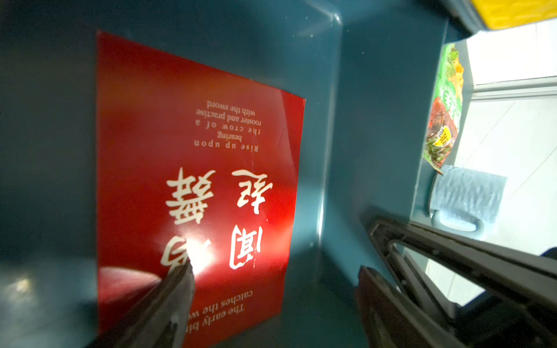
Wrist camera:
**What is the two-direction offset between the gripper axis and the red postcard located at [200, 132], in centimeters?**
Shift 3.4 cm left and 6.3 cm up.

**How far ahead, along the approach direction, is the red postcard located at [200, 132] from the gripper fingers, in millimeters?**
Something like 23 mm.

